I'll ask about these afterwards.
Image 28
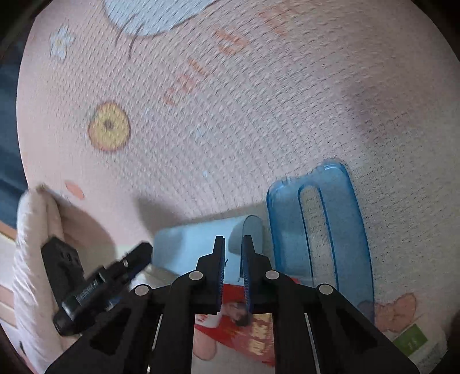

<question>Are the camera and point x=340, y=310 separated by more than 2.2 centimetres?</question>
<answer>Yes.</answer>
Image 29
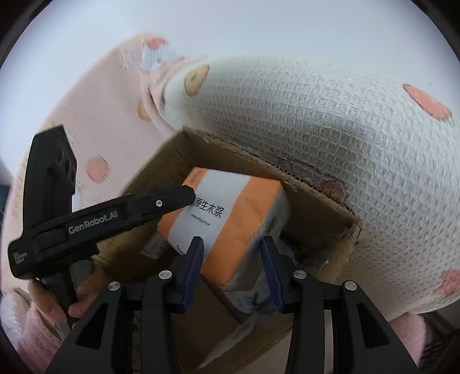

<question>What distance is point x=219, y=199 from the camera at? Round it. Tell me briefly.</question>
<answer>Somewhere near 15 centimetres.</answer>
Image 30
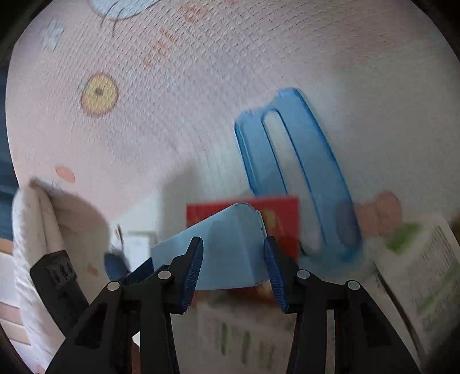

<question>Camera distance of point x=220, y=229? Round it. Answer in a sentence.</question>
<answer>The camera is 13 centimetres from point x=220, y=229.</answer>
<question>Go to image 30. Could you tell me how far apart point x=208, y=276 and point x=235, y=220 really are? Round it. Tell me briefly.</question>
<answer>About 5 centimetres, straight-line.</answer>
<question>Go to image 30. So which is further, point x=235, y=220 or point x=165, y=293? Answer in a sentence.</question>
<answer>Point x=235, y=220 is the farther one.</answer>
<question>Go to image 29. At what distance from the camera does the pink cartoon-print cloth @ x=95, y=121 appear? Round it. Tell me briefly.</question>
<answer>40 centimetres or so.</answer>
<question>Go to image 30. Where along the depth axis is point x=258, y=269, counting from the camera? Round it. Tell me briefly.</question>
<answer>11 centimetres or so.</answer>
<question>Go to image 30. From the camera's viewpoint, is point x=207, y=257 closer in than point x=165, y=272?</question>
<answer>No.</answer>
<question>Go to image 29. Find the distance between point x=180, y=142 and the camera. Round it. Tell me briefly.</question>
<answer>22 centimetres, roughly.</answer>
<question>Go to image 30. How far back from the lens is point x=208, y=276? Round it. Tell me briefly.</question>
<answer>13 centimetres, roughly.</answer>
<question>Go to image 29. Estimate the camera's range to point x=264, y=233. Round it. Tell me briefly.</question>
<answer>13 centimetres from the camera.</answer>
